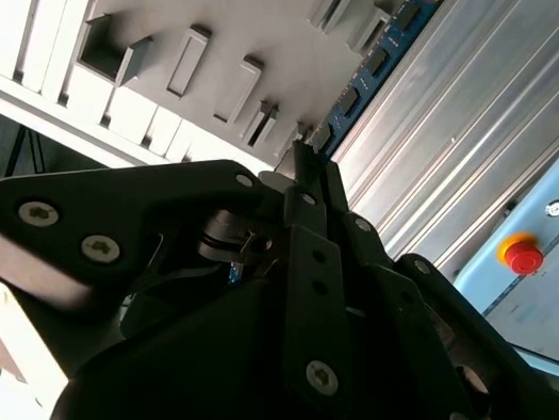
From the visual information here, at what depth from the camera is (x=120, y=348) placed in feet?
0.212

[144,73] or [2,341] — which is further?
[144,73]

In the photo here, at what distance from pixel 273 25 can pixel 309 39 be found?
30 millimetres

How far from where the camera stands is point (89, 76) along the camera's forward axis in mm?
355

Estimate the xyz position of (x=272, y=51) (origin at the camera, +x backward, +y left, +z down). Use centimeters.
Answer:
(-33.2, 0.6, -12.5)

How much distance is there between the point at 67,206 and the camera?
8.0cm

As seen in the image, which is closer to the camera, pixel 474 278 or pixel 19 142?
pixel 474 278

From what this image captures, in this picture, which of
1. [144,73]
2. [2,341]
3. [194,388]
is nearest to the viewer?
[194,388]

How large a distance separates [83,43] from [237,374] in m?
0.304

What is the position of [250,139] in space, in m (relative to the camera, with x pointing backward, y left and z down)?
(-0.351, 0.024, -0.059)

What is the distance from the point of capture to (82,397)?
5.5 cm

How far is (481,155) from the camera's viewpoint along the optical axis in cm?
37.7

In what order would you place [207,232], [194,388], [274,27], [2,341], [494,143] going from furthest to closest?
[494,143] → [274,27] → [207,232] → [2,341] → [194,388]

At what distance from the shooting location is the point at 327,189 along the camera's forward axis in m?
0.144

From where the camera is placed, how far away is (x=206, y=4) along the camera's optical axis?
0.315 metres

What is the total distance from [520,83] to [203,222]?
33.6 cm

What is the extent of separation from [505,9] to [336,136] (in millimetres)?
250

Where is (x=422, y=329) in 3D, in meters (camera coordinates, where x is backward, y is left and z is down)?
(-0.088, -0.030, 0.025)

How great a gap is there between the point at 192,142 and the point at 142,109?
5.1 centimetres

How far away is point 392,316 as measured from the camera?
0.088 metres

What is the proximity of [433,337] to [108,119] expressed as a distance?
14.30 inches

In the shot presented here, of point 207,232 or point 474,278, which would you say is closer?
point 207,232

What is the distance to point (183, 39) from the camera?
31.8 cm
